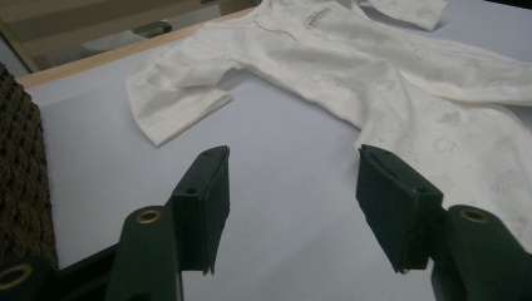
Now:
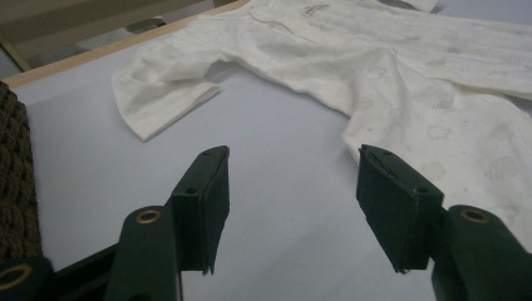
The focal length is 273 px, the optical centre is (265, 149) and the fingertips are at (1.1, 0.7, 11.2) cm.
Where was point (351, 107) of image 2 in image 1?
[361, 119]
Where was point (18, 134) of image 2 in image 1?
[33, 136]
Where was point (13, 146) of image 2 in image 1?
[29, 147]
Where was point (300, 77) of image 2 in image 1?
[311, 86]
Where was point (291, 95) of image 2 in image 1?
[302, 105]
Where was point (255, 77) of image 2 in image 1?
[267, 84]
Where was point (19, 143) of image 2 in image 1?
[35, 145]
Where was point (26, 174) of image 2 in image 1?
[41, 176]
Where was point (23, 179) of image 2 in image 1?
[38, 181]
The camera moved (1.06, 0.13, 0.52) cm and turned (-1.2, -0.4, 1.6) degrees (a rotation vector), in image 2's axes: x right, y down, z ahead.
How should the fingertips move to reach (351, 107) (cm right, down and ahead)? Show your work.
Match in image 1: (361, 119)
Lens distortion: small
Without the rotation = (361, 119) rotated by (1.2, 0.4, -1.6) degrees = (362, 110)
Shift in x = 362 - 351 = 11 px
Pixels from centre = 362 - 265 = 97 px
Depth = (focal length * move right - pixels from centre * move ahead) / shift = (273 * 1.06 - 97 * 0.52) / 11 = (289.38 - 50.44) / 11 = 238.94 / 11 = 21.7 cm
Right of the camera = (x - centre x) * depth / focal length = (351 - 265) * 21.7 / 273 = 6.8 cm
Down from the camera = (y - centre y) * depth / focal length = (107 - 149) * 21.7 / 273 = -3.3 cm
Offset = (right, down, depth) - fingertips = (6.8, -3.3, 21.7) - (1.1, 0.7, 11.2) = (5.7, -4.0, 10.5) cm
Between the fingers? no
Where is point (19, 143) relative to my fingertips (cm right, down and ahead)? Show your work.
Match in image 1: (35, 145)
Lens distortion: small
Without the rotation = (35, 145) rotated by (1.2, 0.4, -1.6) degrees = (38, 146)
Shift in x = 38 - 19 = 19 px
Pixels from centre = 38 - 265 = -227 px
Depth = (focal length * move right - pixels from centre * move ahead) / shift = (273 * 1.06 - (-227) * 0.52) / 19 = (289.38 - (-118.04)) / 19 = 407.42 / 19 = 21.4 cm
Right of the camera ~ -19.6 cm
Down from the camera ~ -0.5 cm
Offset = (right, down, depth) - fingertips = (-19.6, -0.5, 21.4) - (1.1, 0.7, 11.2) = (-20.7, -1.2, 10.2) cm
Between the fingers? no
